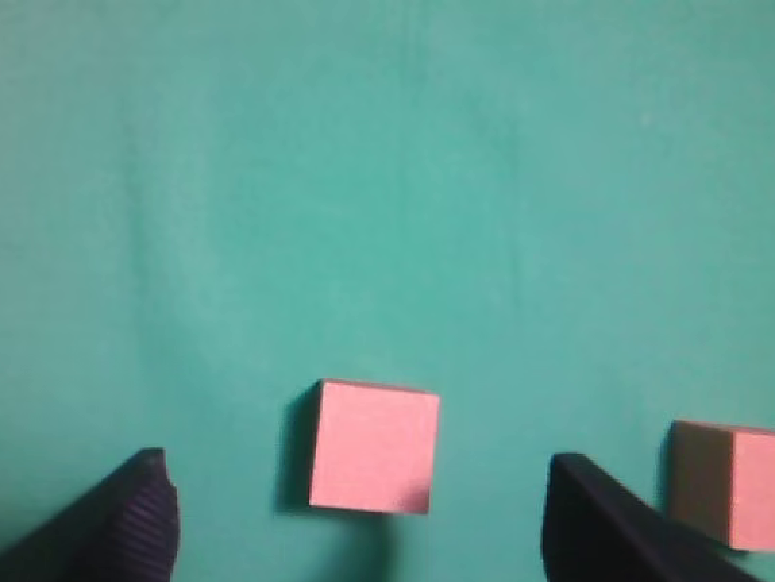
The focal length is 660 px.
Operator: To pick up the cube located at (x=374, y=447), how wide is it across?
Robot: 29 mm
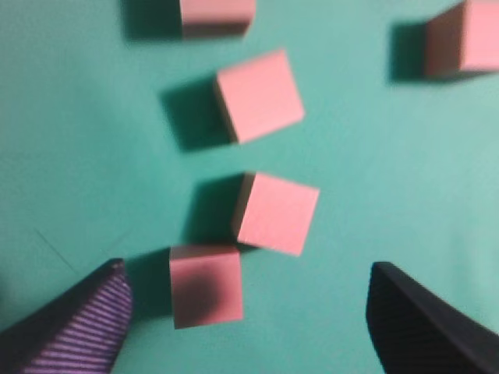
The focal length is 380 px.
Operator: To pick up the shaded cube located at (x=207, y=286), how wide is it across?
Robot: 33 mm
